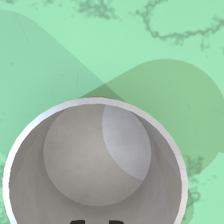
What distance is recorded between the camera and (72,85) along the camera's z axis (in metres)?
0.20

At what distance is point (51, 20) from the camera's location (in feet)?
0.63

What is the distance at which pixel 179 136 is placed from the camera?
0.20 metres

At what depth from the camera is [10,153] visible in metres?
0.12

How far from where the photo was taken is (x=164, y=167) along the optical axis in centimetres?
15.8

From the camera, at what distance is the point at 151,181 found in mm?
183

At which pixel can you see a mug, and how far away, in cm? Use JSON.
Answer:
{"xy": [95, 180], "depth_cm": 19.9}

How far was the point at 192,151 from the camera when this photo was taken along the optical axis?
0.671 ft
